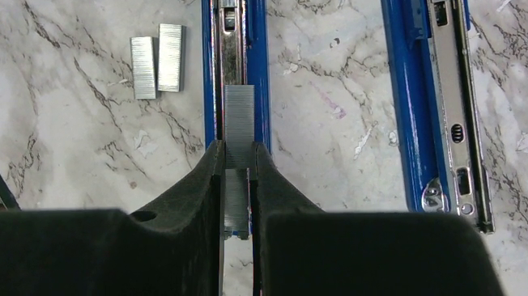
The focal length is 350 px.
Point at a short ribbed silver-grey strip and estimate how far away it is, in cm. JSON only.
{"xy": [142, 43], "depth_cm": 18.5}
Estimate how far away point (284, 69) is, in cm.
18.9
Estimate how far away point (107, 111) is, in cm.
19.7
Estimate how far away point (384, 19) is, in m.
0.18
